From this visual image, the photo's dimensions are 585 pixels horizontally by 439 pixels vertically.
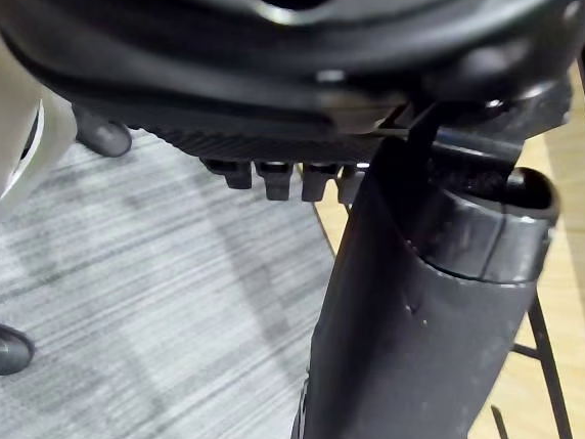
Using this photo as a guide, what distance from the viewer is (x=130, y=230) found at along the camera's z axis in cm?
58.6

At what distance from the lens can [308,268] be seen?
27.95 inches

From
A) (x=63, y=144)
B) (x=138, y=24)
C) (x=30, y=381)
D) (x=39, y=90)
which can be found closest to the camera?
(x=138, y=24)

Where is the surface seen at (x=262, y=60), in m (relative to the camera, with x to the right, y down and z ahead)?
(-0.004, -0.023, 0.046)

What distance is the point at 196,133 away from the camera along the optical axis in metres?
0.08

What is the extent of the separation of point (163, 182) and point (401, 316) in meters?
0.62

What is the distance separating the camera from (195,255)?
624 mm

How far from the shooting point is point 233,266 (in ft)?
2.13

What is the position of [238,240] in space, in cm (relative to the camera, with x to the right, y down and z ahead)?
(-11.4, 4.7, 65.6)

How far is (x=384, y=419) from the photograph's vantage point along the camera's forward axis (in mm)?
62

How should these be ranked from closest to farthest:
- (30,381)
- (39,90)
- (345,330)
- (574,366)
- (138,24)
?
(138,24) → (345,330) → (39,90) → (574,366) → (30,381)

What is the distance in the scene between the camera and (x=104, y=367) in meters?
0.56

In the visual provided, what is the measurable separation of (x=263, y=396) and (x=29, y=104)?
0.66 meters

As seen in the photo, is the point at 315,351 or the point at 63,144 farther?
the point at 63,144

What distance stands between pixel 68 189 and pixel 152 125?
60.6 cm

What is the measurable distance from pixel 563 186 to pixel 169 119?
0.32 meters

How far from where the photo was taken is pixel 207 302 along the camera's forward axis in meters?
0.63

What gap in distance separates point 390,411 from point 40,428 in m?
0.71

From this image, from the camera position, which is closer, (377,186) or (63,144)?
(377,186)

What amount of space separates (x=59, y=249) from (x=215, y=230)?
0.831 feet

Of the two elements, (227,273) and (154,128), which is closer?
(154,128)

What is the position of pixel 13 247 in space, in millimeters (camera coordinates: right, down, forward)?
(-449, 46, 526)

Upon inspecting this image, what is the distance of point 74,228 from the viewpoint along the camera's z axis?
557mm
